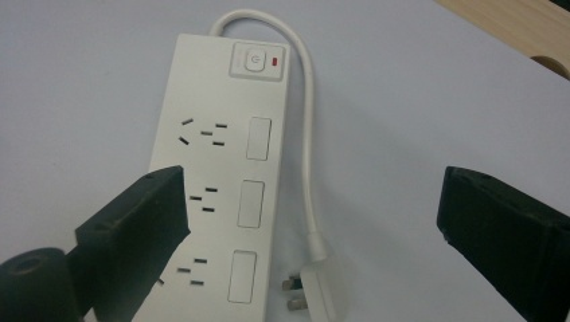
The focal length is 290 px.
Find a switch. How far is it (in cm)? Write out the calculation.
Pixel: (243, 258)
Endpoints: (239, 303), (245, 251)
Apparent size = √((245 - 239)² + (303 - 251)²) = 52 px
True size ≈ 2.9 cm
Depth = focal length × true size / apparent size = 290 × 2.9 / 52 = 16.2 cm
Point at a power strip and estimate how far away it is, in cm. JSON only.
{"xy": [222, 117], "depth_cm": 19.8}
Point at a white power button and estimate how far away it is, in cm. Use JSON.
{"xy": [256, 54], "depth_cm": 21.1}
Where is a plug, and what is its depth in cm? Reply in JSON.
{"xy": [319, 279], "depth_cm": 16.6}
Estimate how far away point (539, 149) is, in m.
0.227
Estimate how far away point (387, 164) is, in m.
0.220
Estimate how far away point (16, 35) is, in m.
0.238
